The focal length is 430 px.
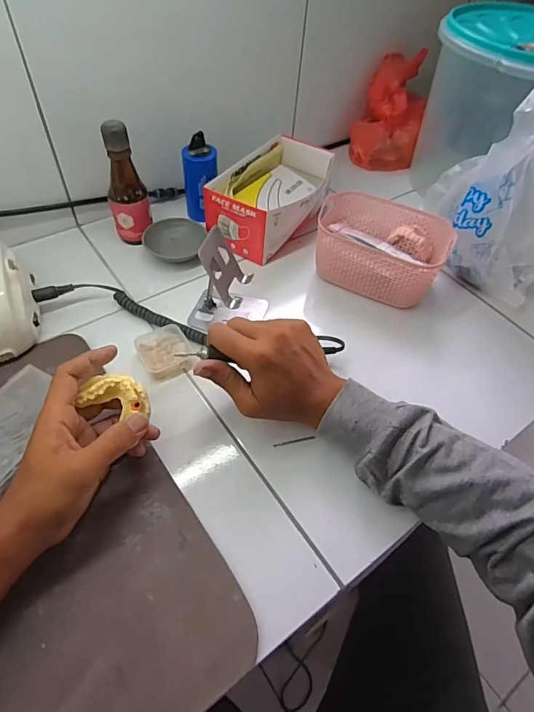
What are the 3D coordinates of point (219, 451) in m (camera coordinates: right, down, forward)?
(-0.049, 0.097, 0.439)

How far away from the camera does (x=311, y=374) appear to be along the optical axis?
16.45 inches

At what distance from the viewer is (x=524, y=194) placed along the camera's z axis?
20.38 inches

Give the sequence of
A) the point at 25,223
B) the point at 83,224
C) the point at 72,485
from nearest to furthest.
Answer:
the point at 72,485 < the point at 25,223 < the point at 83,224

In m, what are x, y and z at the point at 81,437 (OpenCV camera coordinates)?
(-0.166, 0.073, 0.385)

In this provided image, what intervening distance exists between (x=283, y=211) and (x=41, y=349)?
0.344 m

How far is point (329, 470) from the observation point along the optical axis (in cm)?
43.9

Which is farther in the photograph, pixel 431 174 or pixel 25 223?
pixel 431 174

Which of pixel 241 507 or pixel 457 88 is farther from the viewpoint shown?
pixel 457 88

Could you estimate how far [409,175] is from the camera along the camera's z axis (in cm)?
79.0

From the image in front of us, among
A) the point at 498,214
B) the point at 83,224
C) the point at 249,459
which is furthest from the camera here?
the point at 83,224

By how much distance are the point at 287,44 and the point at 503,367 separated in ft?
1.919

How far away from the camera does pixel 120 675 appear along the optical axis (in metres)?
0.322

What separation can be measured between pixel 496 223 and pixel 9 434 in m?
0.584

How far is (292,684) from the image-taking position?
0.933 metres

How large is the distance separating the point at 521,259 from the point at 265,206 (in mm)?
354

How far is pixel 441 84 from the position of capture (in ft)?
2.195

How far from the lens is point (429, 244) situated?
590 millimetres

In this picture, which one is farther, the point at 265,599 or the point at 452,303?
the point at 452,303

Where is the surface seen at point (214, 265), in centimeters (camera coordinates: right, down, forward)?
(-6.0, -10.2, 48.7)

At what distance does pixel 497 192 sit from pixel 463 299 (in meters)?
0.152

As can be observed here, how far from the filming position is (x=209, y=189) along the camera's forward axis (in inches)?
22.59

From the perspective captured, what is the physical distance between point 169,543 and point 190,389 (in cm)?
16.5
